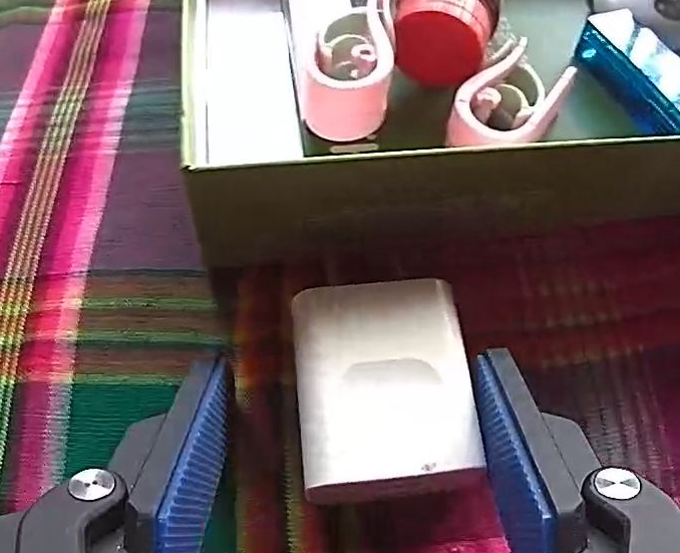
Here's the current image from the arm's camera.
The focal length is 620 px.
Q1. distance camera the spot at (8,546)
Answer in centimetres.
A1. 7.1 cm

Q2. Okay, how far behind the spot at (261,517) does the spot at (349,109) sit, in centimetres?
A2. 2.4 cm

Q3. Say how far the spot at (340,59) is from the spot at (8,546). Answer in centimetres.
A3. 12.7 cm

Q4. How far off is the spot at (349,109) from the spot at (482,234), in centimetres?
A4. 4.3 cm

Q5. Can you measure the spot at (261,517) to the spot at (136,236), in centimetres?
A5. 7.3 cm

